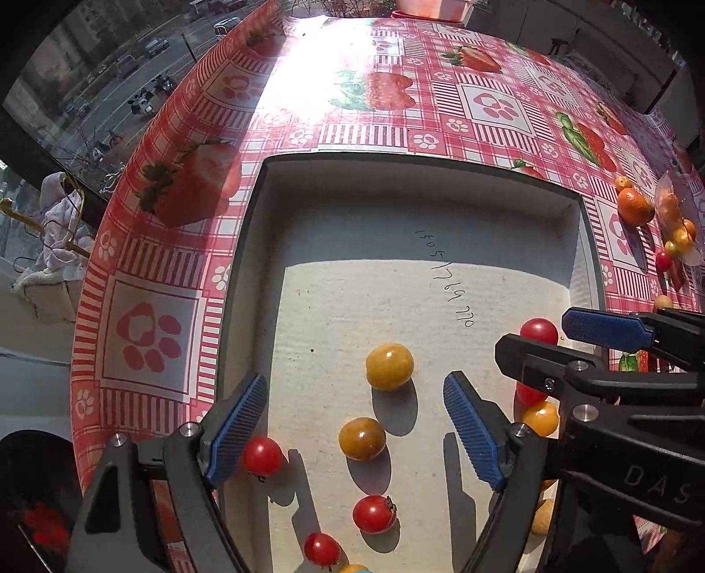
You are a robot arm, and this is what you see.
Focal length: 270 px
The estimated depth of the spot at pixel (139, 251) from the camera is 141 millimeters.
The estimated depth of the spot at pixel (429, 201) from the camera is 168 millimeters.
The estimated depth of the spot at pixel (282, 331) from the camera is 155 millimeters.
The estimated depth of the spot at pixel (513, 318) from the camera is 149 millimeters.
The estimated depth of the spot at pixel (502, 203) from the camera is 157 millimeters.
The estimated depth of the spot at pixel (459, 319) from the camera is 150 millimeters.
